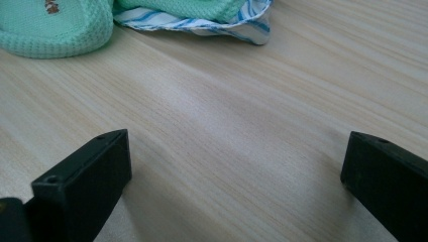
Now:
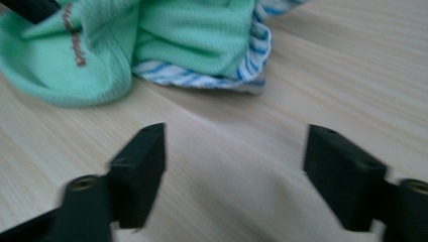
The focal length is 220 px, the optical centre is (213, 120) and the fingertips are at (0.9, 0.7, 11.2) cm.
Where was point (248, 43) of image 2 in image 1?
out of view
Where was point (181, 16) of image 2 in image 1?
out of view
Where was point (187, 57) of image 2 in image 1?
[179, 1]
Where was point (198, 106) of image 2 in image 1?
[193, 57]
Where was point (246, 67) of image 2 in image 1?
[249, 8]
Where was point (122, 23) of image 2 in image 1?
out of view
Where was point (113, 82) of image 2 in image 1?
[90, 23]
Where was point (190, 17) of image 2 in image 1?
out of view
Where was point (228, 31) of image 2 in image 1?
out of view
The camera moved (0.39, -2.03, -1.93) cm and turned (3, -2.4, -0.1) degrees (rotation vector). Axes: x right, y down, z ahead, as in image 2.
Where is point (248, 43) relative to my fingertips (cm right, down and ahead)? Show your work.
Match in image 1: out of view, so can't triangulate
Depth by eye ~ 14.8 cm
Right of the camera = (x - centre x) * depth / focal length = (248 - 213) * 14.8 / 220 = 2.4 cm
Down from the camera = (y - centre y) * depth / focal length = (43 - 120) * 14.8 / 220 = -5.2 cm
Offset = (right, down, depth) - fingertips = (2.4, -5.2, 14.8) - (0.9, 0.7, 11.2) = (1.5, -5.9, 3.6) cm
Would closing now pinch that exact spot? no
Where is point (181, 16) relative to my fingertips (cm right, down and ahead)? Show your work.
Match in image 1: out of view, so can't triangulate
Depth by eye ~ 15.2 cm
Right of the camera = (x - centre x) * depth / focal length = (181 - 213) * 15.2 / 220 = -2.2 cm
Down from the camera = (y - centre y) * depth / focal length = (16 - 120) * 15.2 / 220 = -7.2 cm
Offset = (right, down, depth) - fingertips = (-2.2, -7.2, 15.2) - (0.9, 0.7, 11.2) = (-3.1, -7.9, 4.0) cm
Would closing now pinch that exact spot? no
